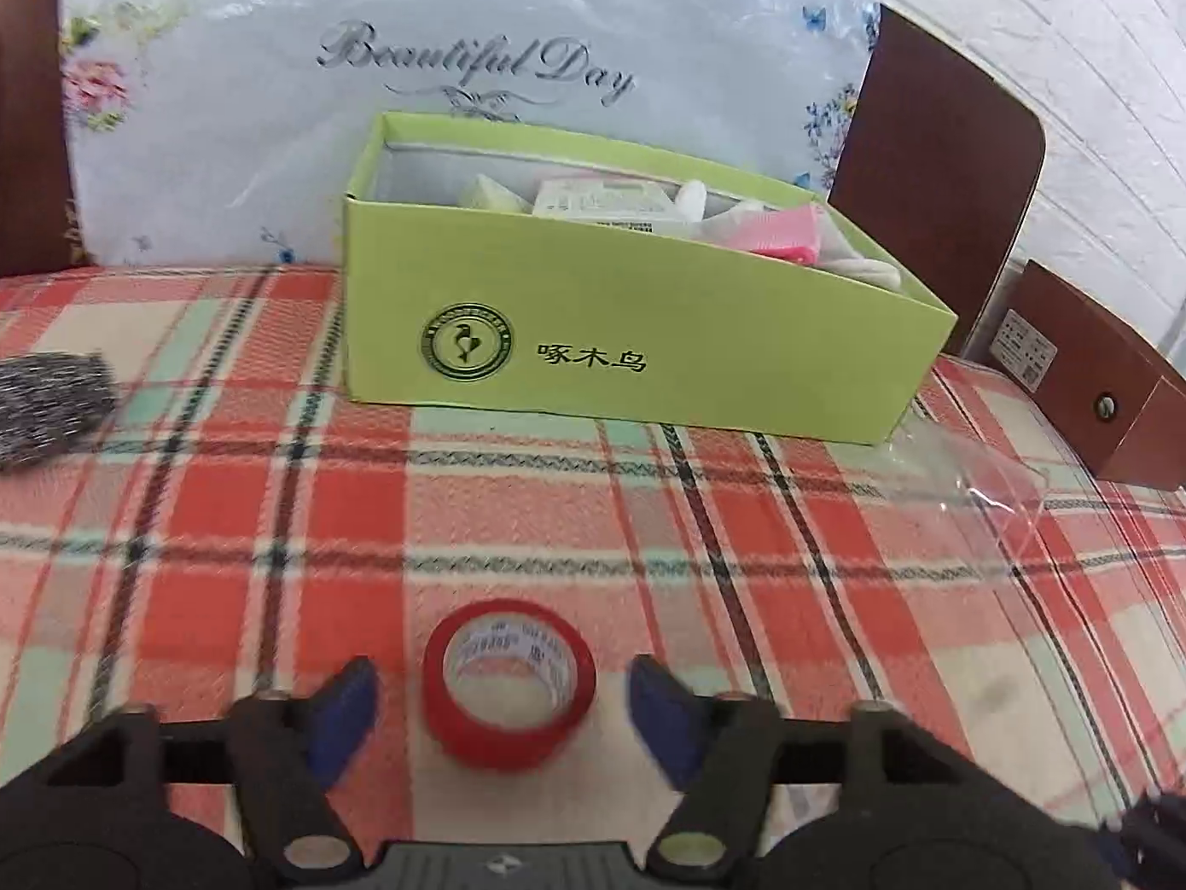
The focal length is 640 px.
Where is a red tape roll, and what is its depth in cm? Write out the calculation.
Location: (508, 676)
Opposite edges: (423, 685), (595, 685)
Size in the image = 595 - 423 = 172 px
Real size ≈ 4.6 cm
Depth = focal length * real size / size in the image = 640 * 4.6 / 172 = 17.1 cm
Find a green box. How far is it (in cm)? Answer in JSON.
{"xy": [466, 306], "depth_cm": 22.4}
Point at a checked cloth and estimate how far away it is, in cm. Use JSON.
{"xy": [247, 530], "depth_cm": 20.2}
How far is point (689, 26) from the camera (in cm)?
26.9
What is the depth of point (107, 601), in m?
0.172
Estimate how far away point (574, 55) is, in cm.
28.1
